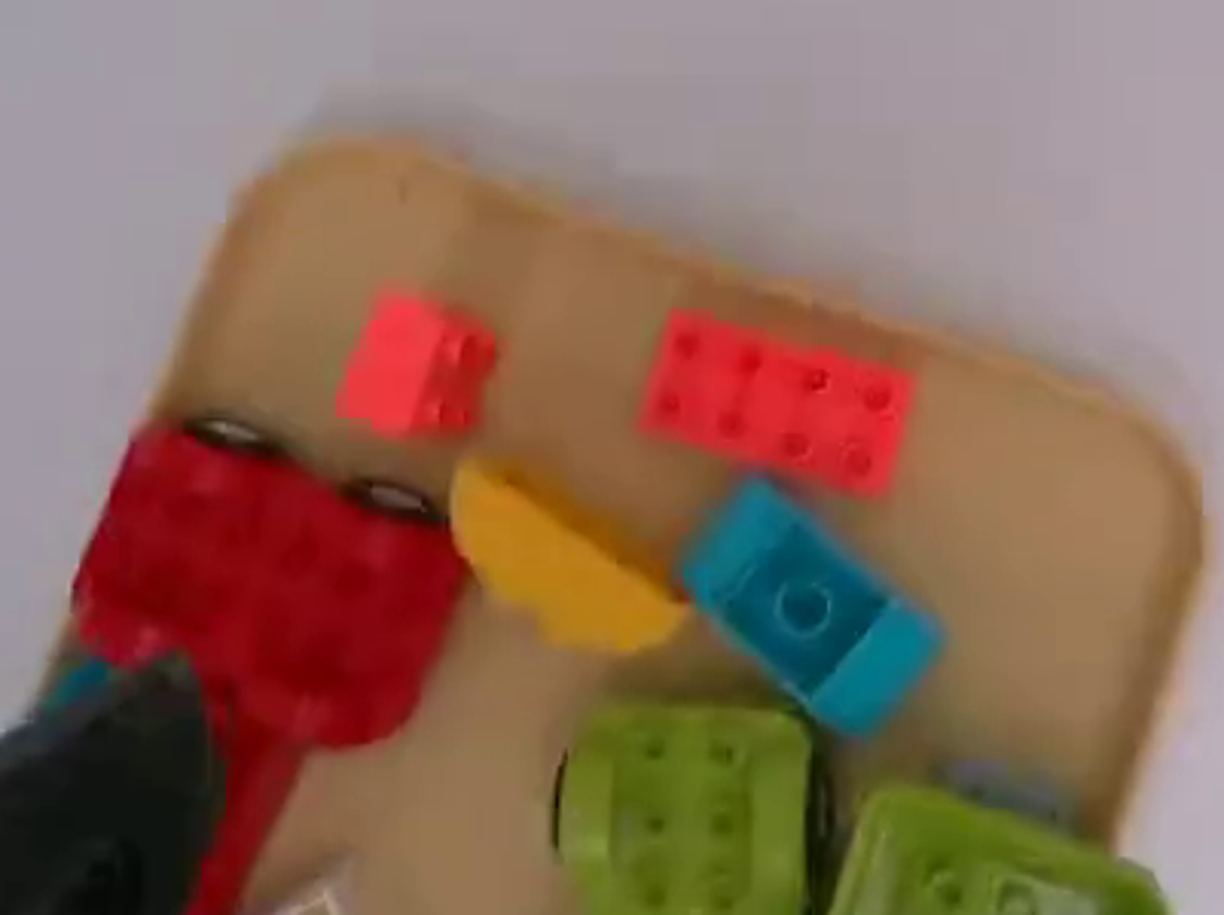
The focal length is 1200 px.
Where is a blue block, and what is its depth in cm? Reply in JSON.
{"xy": [813, 608], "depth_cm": 28.2}
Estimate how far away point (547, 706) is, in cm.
30.5
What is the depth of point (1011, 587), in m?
0.294
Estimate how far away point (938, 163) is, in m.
0.316
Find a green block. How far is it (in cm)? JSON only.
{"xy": [990, 913], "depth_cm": 25.3}
